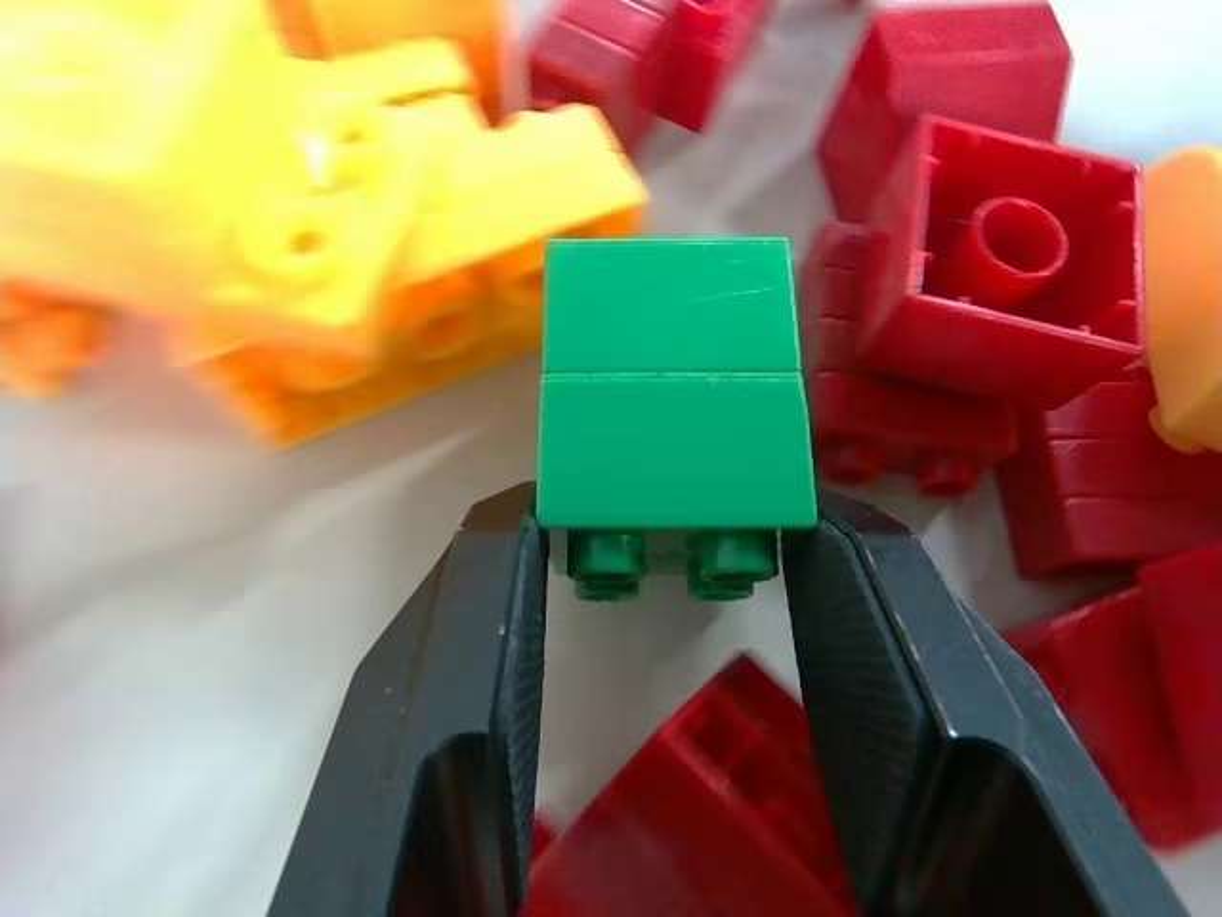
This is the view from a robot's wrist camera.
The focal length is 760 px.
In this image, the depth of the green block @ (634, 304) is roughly 9.1 cm.
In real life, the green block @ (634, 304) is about 3.0 cm long.
